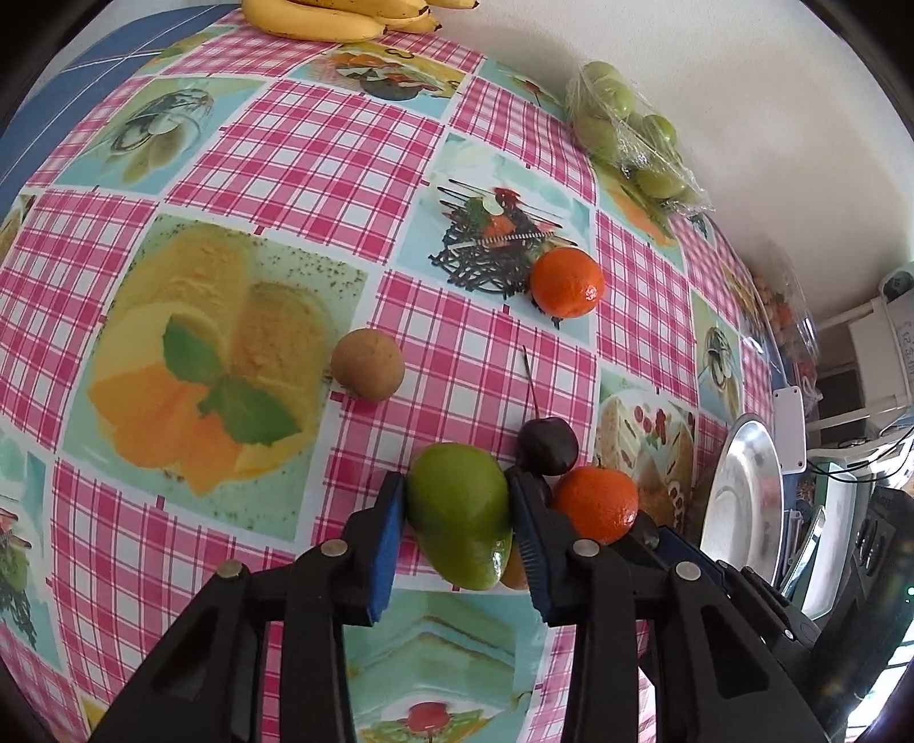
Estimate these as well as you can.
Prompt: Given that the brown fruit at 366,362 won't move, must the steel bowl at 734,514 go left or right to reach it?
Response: left

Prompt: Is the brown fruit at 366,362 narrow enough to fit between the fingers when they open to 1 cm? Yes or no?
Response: No

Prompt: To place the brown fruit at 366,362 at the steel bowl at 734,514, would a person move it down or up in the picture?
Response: down

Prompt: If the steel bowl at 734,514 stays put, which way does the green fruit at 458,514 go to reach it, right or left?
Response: right

